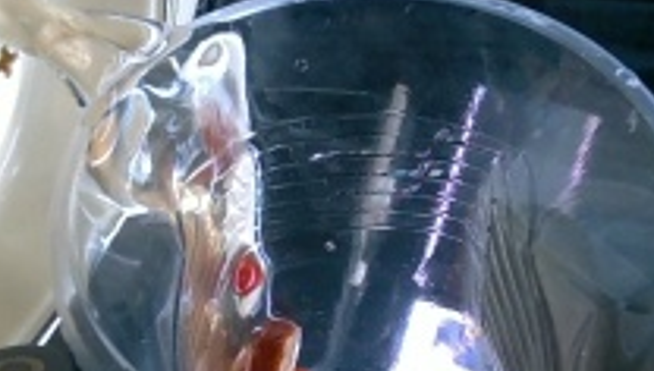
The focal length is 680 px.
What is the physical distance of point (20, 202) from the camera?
14.3cm

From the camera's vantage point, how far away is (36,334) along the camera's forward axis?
0.433ft

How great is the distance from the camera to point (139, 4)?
140 mm

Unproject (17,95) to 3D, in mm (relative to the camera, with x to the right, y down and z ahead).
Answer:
(-67, -19, 143)

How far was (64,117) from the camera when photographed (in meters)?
0.149

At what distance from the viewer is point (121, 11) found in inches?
5.55

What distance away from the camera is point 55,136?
0.487ft

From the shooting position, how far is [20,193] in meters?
0.144

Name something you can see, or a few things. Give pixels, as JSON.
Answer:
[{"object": "clear plastic cup", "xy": [394, 284]}]

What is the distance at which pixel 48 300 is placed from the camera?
0.448ft
